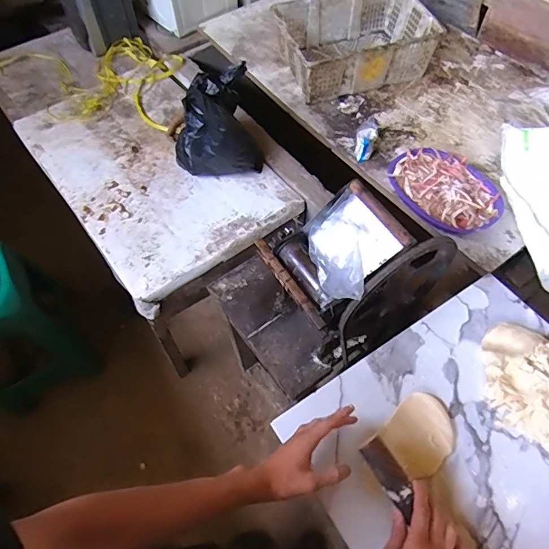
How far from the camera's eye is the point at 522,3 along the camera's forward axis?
1462 mm

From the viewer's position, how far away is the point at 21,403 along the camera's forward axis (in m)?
1.490

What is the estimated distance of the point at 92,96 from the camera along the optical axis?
1.524 meters

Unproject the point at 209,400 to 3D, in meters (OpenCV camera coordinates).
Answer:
(-0.234, 0.453, 1.529)

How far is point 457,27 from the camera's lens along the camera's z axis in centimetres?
163.6

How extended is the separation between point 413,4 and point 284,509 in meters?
1.717

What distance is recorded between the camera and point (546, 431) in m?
0.640

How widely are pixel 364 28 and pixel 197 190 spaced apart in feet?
3.072

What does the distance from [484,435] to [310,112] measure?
3.618ft

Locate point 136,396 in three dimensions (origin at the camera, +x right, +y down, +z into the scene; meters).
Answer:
(-0.523, 0.461, 1.613)

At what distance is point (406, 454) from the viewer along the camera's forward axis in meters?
0.630

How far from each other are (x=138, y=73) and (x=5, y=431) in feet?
4.526

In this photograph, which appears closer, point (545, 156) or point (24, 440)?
point (545, 156)

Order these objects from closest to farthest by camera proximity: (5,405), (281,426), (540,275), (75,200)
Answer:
(281,426) → (540,275) → (75,200) → (5,405)

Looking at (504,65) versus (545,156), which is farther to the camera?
(504,65)

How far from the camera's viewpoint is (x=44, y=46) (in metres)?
1.793

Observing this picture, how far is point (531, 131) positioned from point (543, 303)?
464mm

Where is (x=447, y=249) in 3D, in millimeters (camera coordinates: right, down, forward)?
(306, -45, 756)

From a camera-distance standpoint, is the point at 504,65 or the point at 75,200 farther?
the point at 504,65

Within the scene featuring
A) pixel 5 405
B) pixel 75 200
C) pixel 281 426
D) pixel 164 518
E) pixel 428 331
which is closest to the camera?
pixel 164 518

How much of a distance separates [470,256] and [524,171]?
26.0cm

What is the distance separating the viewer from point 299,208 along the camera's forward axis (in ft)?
4.039

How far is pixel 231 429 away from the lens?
58.30 inches
